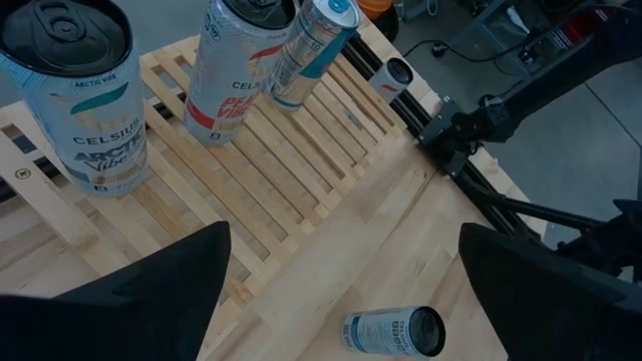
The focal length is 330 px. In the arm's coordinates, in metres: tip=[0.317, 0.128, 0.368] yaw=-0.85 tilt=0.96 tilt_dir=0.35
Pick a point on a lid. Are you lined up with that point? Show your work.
Lid: pixel (65, 36)
Where the gripper would land if it went straight down: (223, 316)
Gap right in the image ≈ -0.119 m
Gap up in the image ≈ 0.094 m
Image right, in the arm's axes = (cos(yaw), sin(yaw)) = (cos(-0.85), sin(-0.85)) = (0.660, -0.751)
Image up, in the arm's axes = (-sin(yaw), cos(yaw)) = (0.751, 0.660)
Move = gap right × image right + gap up × image up = -0.119 × (0.660, -0.751) + 0.094 × (0.751, 0.660) = (-0.008, 0.151) m
Target = tip + move = (0.317, 0.128) + (-0.008, 0.151) = (0.309, 0.279) m
Distance to move = √((-0.008)² + 0.151²) = 0.151 m
Lined up (within 0.02 m)? 0.151 ≥ 0.02, so no
